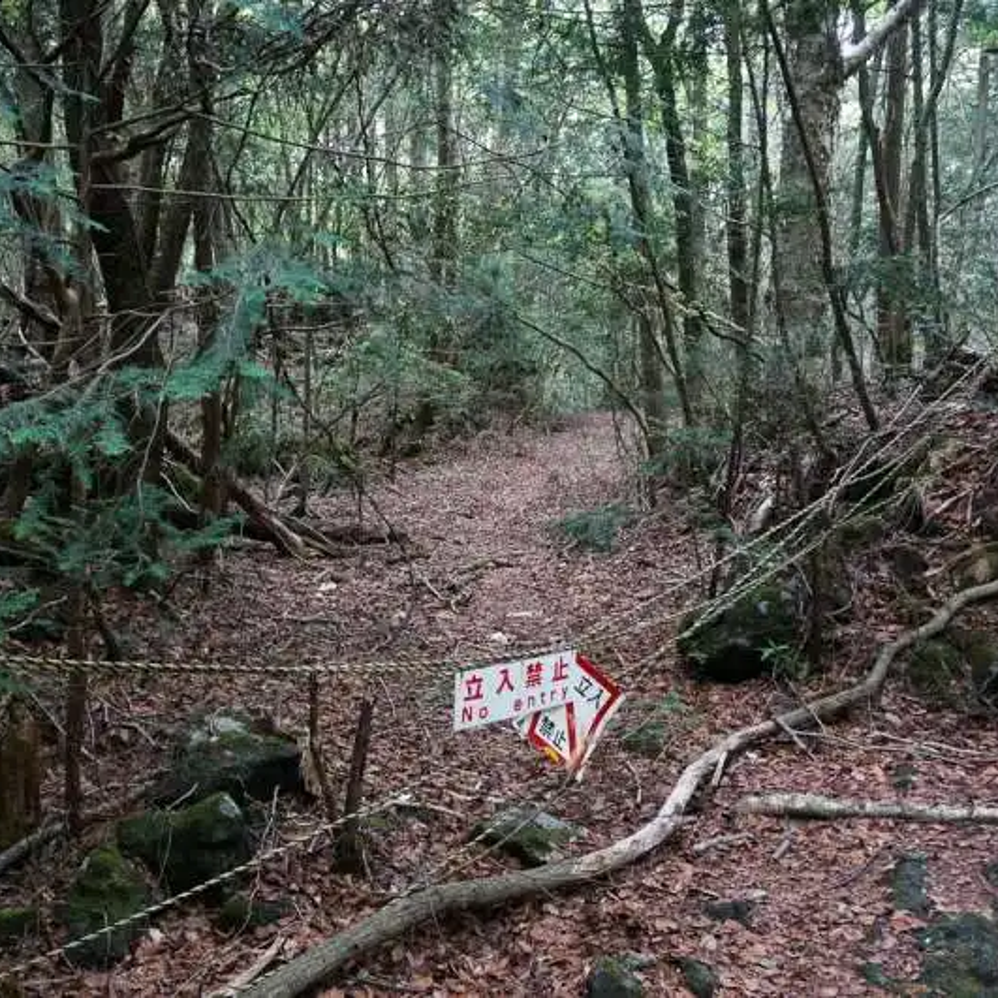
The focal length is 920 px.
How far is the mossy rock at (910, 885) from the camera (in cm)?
383.2
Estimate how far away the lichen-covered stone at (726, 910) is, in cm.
388.7
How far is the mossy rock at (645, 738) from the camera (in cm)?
541.8
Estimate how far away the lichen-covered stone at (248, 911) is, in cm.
402.0
